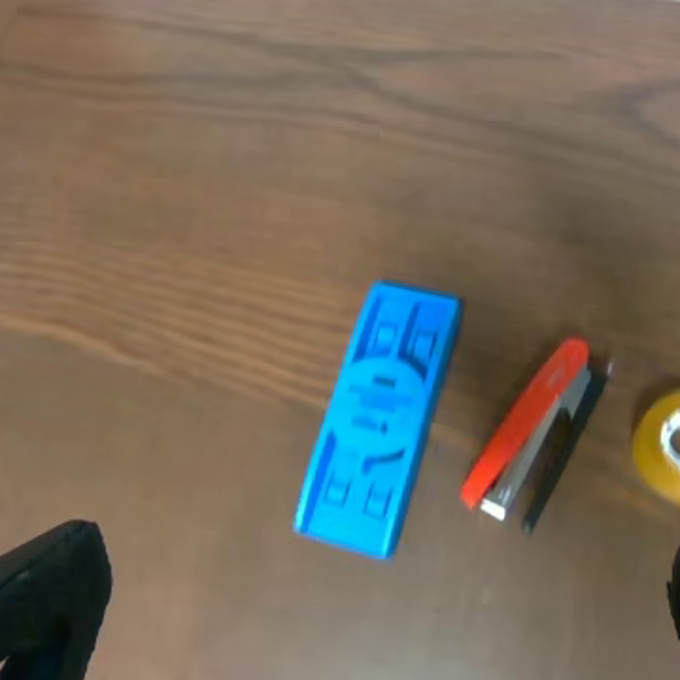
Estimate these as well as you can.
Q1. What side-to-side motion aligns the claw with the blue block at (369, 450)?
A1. Left by 8 millimetres.

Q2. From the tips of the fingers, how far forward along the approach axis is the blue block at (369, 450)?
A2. 188 millimetres.

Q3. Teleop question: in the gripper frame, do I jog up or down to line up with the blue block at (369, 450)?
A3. Down.

